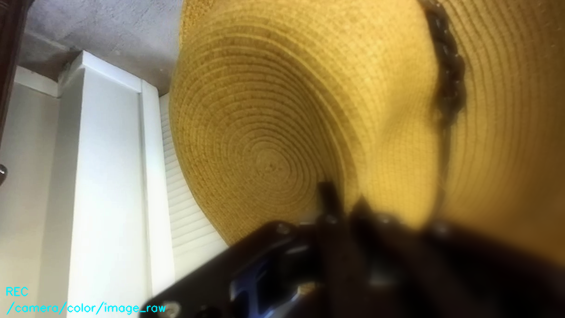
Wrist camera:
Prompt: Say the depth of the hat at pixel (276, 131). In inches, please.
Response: 6.8

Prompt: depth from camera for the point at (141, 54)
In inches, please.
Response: 58.1

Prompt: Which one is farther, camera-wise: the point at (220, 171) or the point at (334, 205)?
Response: point at (220, 171)

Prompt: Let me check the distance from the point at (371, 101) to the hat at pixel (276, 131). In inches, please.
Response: 1.9

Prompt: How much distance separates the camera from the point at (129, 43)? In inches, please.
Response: 55.6

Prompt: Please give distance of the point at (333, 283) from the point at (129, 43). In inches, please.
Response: 61.3

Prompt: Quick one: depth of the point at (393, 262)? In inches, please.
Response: 4.0

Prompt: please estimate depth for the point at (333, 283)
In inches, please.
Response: 3.4

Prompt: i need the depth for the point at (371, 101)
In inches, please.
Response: 5.9

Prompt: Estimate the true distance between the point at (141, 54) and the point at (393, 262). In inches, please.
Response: 62.6

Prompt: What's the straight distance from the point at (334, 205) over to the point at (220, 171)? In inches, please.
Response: 3.4

